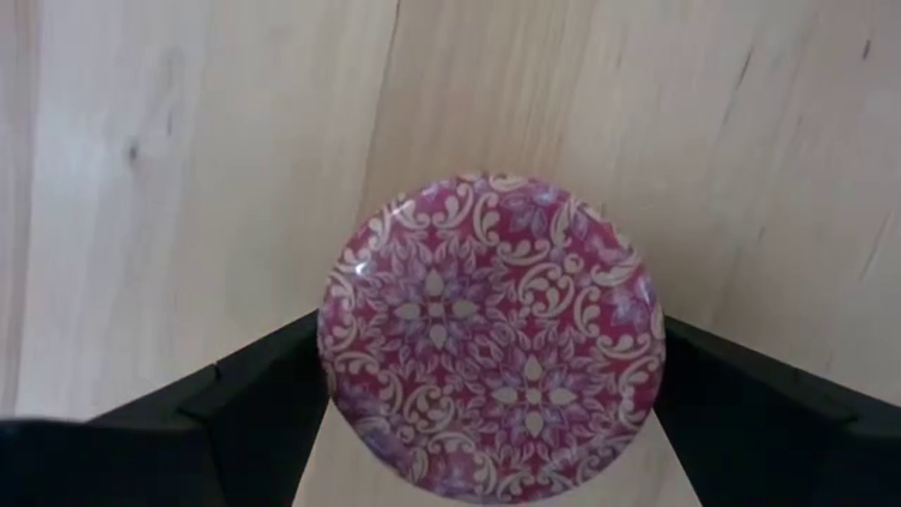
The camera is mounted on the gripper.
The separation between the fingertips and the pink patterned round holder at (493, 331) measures 3.0 cm.
